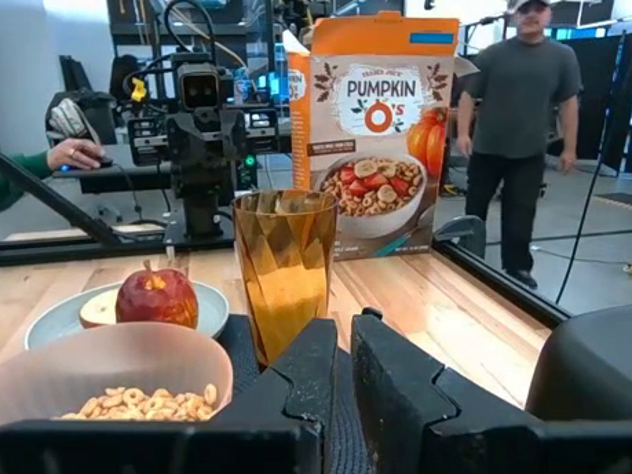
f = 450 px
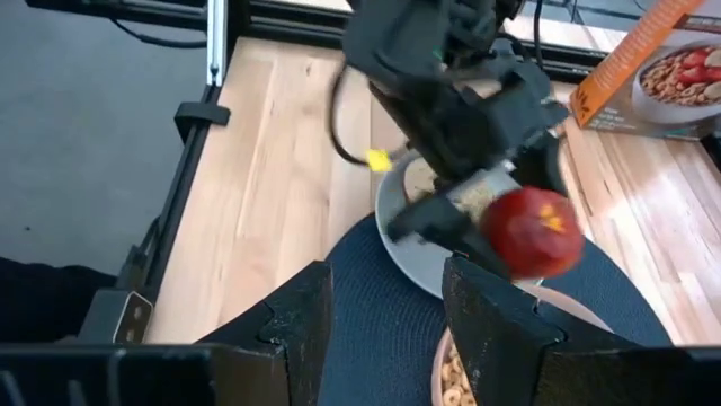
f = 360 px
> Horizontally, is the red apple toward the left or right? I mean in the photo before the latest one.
left
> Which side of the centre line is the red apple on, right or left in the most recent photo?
right
